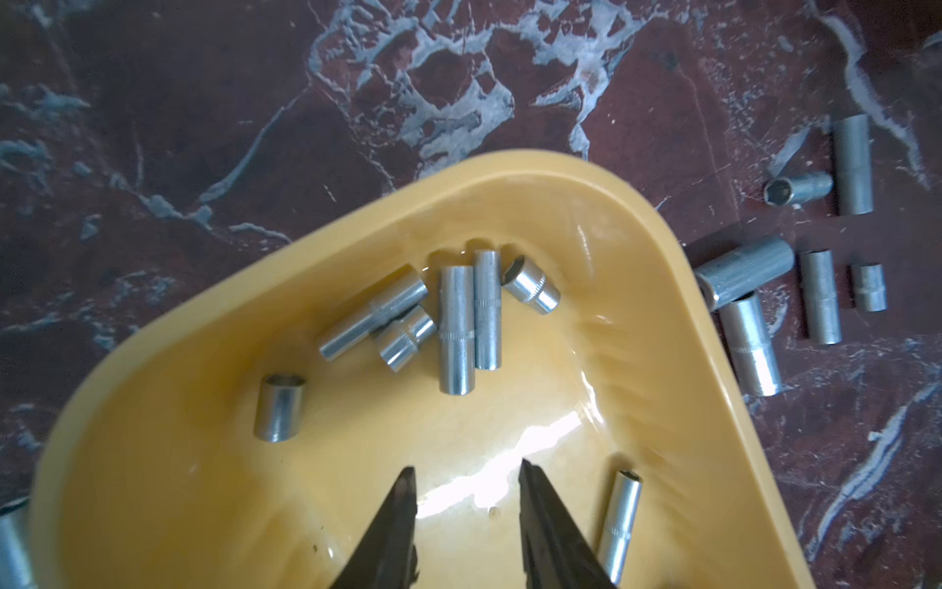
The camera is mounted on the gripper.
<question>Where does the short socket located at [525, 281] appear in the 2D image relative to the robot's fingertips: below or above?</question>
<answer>The short socket located at [525, 281] appears above the robot's fingertips in the 2D image.</answer>
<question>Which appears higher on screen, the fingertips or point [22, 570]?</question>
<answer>In the 2D image, the fingertips appear higher than point [22, 570].</answer>
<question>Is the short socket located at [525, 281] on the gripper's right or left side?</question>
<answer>Confirmed: right.</answer>
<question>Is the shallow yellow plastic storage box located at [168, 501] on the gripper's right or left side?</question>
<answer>Confirmed: left.</answer>
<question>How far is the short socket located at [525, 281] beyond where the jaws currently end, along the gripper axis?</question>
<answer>Approx. 6.0 cm.</answer>
